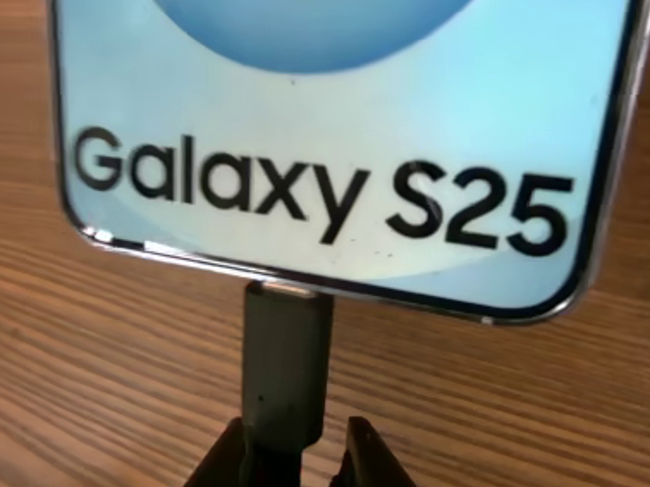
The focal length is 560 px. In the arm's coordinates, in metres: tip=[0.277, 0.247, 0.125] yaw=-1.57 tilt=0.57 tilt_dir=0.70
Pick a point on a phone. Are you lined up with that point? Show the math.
Phone: at (348, 92)
Going straight down, the gripper lands at: (301, 442)
Offset right in the picture ~ 0.017 m
Offset up in the picture ~ 0.051 m
Picture right, in the arm's axes = (cos(yaw), sin(yaw)) = (cos(-1.57), sin(-1.57)) = (0.001, -1.000)
Picture up, in the arm's axes = (-sin(yaw), cos(yaw)) = (1.000, 0.001)
Move = offset right * picture right + offset up * picture up = 0.017 * (0.001, -1.000) + 0.051 * (1.000, 0.001) = (0.051, -0.017) m
Goal = tip + move = (0.277, 0.247) + (0.051, -0.017) = (0.328, 0.230) m
Distance to move = sqrt(0.051**2 + (-0.017)**2) = 0.054 m
Lined up (within 0.02 m)? 0.054 >= 0.02, so no
